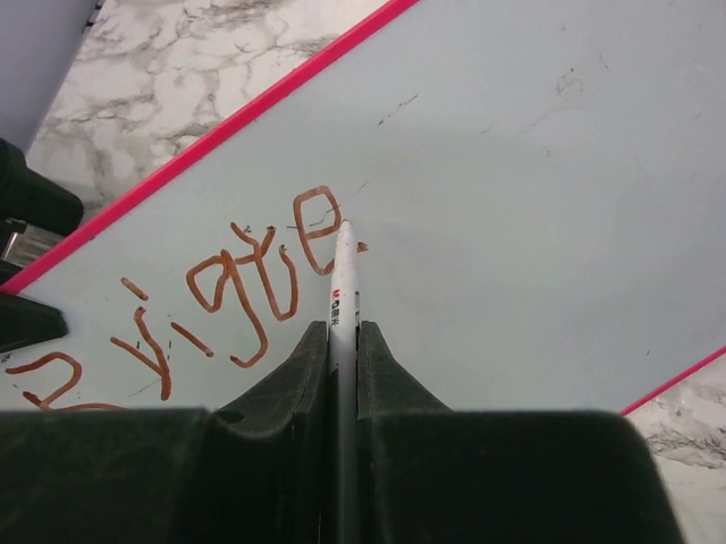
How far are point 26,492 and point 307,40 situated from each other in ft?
1.808

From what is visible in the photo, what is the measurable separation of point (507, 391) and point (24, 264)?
0.469 meters

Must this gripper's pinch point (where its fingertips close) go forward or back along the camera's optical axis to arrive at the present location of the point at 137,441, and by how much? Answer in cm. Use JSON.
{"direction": "back", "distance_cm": 11.6}

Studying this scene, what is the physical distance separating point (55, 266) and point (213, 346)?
74 millimetres

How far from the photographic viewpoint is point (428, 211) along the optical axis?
20.9 centimetres

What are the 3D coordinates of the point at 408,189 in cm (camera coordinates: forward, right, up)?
(20.2, 1.9, 3.8)

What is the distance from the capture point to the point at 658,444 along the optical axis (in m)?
0.314

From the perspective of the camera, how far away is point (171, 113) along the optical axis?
1.733ft

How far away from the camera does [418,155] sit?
7.73 inches

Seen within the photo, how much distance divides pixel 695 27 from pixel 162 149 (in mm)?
502

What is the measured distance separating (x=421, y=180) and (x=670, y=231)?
0.506 feet

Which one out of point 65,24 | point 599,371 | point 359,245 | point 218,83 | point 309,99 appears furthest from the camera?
point 65,24

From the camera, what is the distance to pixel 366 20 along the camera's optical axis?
0.556 feet

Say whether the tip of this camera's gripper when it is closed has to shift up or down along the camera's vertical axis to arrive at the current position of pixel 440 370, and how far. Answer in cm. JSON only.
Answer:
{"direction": "down", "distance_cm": 3.6}

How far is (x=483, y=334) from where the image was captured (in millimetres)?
256

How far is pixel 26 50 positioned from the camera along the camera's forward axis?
0.606m

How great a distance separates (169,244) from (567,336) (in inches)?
8.89

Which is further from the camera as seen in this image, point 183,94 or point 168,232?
point 183,94

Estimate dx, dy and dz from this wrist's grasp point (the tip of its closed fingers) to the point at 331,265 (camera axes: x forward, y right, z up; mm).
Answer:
(61, -10, 24)

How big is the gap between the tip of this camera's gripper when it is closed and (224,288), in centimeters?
8.1

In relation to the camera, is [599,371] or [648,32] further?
[599,371]

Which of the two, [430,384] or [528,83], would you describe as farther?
[430,384]

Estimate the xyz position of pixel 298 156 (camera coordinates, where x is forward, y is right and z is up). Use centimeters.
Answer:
(18.6, -2.8, 4.9)

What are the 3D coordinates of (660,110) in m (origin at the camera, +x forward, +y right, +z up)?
(0.207, 0.139, 0.077)

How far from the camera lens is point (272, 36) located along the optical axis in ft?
1.701

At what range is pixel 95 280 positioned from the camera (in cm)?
18.8

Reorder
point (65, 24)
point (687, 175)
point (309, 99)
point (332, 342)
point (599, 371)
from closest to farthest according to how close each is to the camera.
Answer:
point (332, 342) → point (309, 99) → point (687, 175) → point (599, 371) → point (65, 24)
